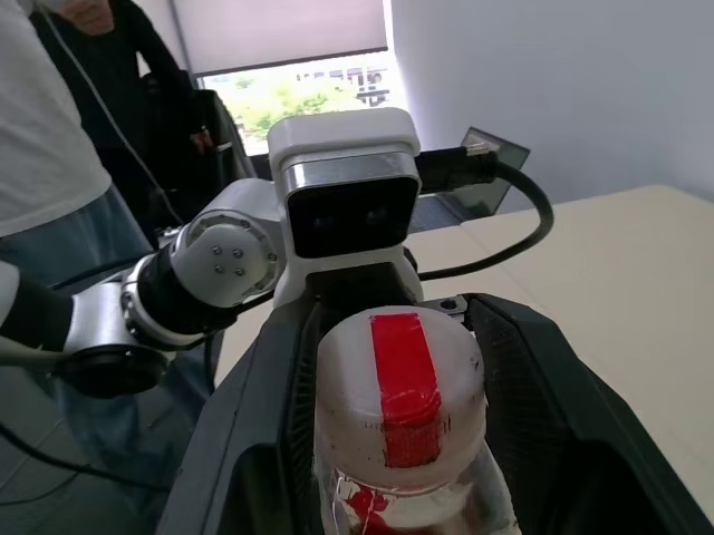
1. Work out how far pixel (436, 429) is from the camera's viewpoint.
It's 7.5 centimetres away.
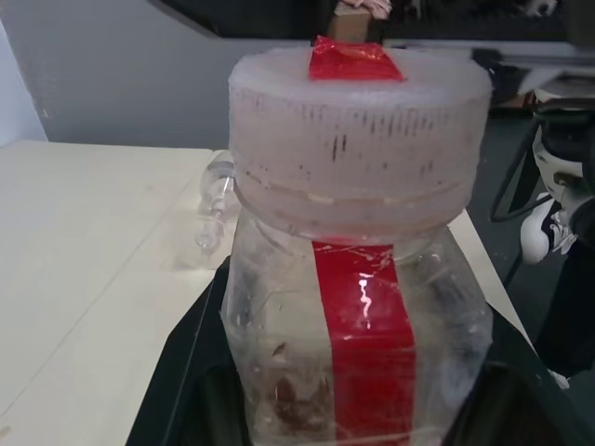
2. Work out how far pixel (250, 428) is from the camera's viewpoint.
It's 6.3 centimetres away.
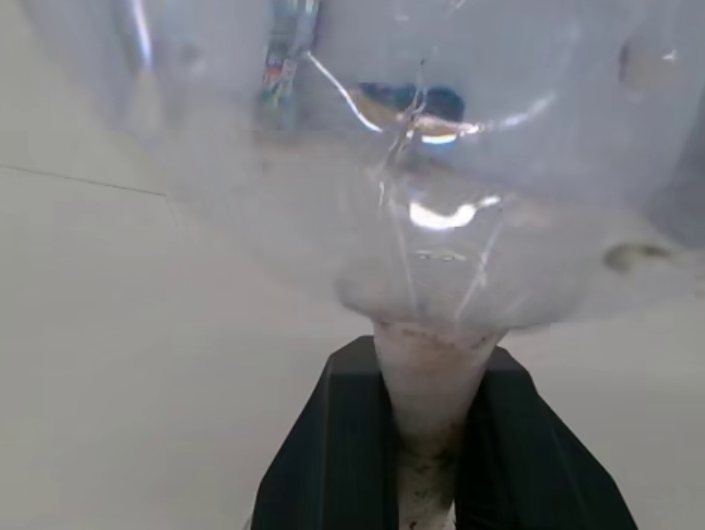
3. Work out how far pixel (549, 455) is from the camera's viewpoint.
It's 6.4 centimetres away.
